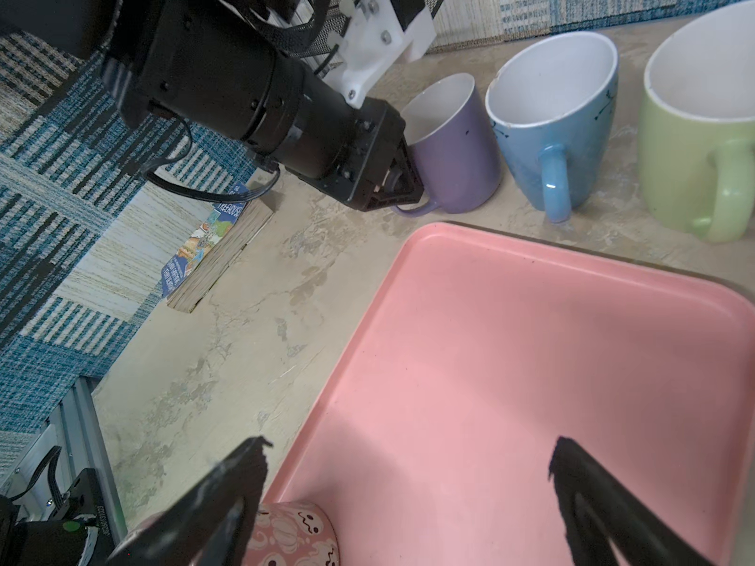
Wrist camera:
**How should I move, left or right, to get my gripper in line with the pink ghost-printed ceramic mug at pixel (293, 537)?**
I'd say left.

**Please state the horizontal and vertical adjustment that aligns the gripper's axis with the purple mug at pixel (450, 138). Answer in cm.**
Move 3.6 centimetres right and 6.7 centimetres up.

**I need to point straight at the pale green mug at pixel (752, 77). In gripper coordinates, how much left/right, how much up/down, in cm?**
Shift 19.9 centimetres right and 10.2 centimetres up.

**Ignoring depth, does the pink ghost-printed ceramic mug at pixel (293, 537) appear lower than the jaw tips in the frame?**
Yes.

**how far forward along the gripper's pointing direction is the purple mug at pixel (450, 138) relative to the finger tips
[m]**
Around 0.213 metres to go.

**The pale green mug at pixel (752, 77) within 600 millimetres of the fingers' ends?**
Yes

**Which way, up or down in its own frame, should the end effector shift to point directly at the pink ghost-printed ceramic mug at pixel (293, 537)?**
The gripper should go down.

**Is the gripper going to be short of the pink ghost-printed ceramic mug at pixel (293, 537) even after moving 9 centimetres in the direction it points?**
No

